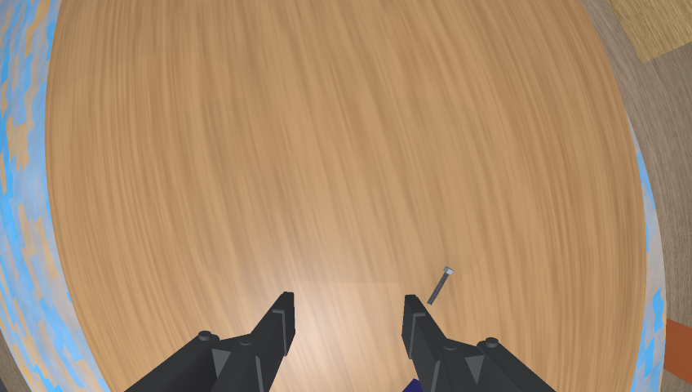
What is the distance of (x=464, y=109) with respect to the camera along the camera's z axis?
136mm

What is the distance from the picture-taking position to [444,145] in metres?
0.136

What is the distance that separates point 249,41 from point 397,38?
0.078 metres

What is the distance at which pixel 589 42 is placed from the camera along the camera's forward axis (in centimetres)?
13.4

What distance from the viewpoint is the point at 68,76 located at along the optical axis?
0.458 ft

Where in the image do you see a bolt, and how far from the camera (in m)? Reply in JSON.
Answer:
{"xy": [440, 284], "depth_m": 0.133}

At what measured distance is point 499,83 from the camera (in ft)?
0.444

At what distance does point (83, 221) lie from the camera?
0.458 ft

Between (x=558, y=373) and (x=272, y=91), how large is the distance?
24.5 centimetres

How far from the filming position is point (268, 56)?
0.450 ft

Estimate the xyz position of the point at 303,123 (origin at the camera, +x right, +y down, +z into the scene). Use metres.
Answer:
(-0.020, -0.034, 0.137)

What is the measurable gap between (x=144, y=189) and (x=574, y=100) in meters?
0.256

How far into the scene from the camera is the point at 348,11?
5.37 inches

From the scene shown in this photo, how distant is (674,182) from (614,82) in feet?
6.957

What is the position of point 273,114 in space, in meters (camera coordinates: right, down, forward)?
(-0.035, -0.039, 0.137)
